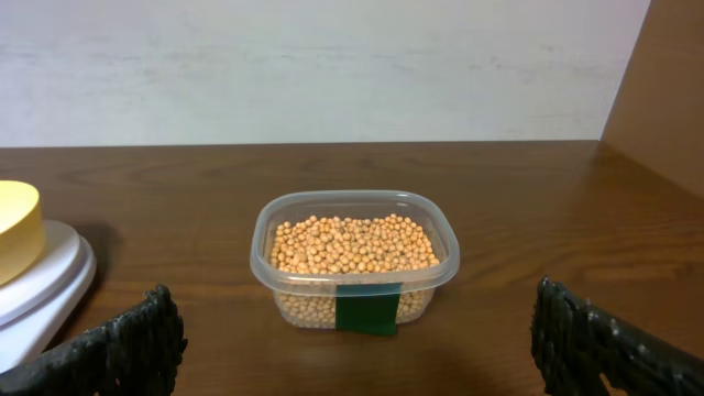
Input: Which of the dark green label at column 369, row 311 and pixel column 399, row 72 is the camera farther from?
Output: Pixel column 399, row 72.
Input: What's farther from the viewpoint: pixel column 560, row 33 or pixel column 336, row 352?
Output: Pixel column 560, row 33.
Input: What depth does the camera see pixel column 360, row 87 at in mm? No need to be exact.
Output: Roughly 577 mm.
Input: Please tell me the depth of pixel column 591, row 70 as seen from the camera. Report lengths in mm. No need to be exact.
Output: Roughly 606 mm.
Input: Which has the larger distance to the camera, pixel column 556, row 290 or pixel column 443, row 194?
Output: Pixel column 443, row 194.
